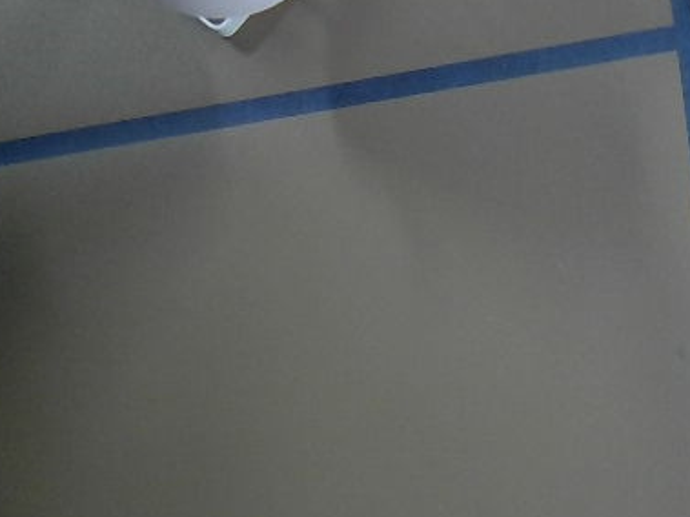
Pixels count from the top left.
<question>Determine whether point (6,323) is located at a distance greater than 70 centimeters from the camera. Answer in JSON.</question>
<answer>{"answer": false}</answer>
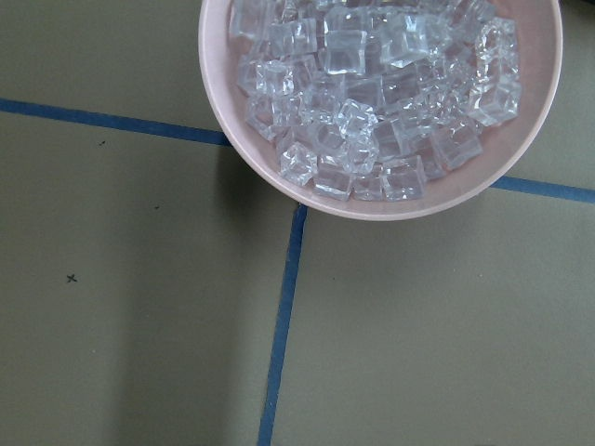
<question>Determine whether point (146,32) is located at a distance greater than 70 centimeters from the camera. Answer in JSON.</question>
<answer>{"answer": false}</answer>
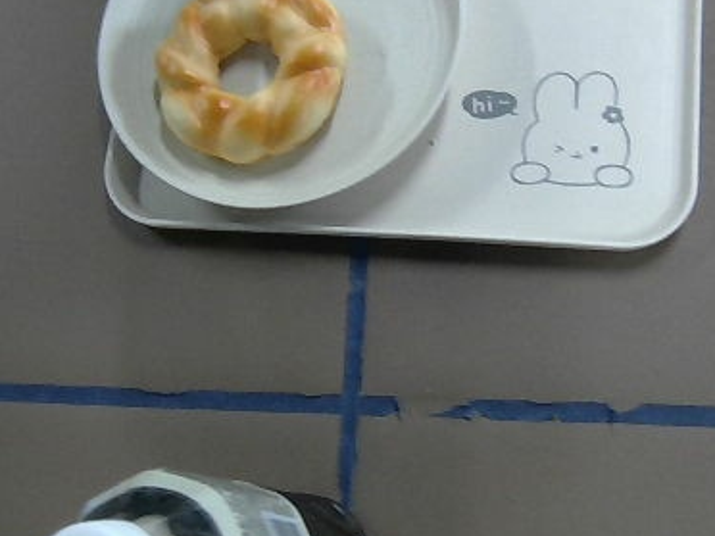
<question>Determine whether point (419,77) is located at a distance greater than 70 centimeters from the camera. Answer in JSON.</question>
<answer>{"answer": false}</answer>
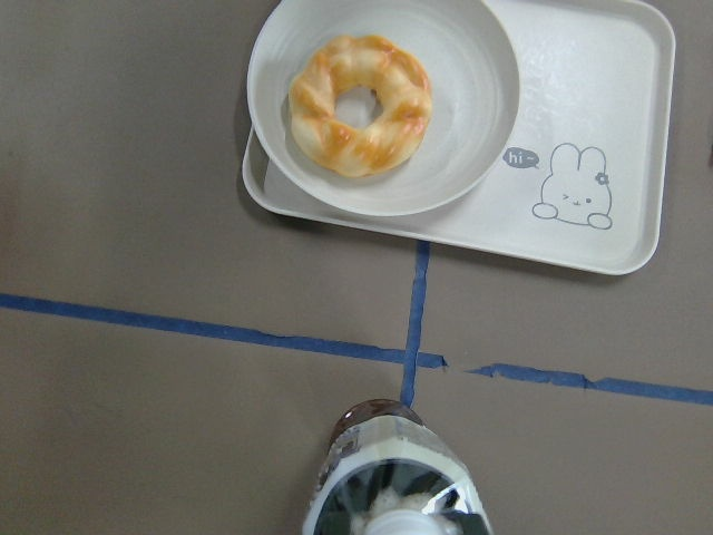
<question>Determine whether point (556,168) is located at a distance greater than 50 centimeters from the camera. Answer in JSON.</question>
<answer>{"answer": false}</answer>
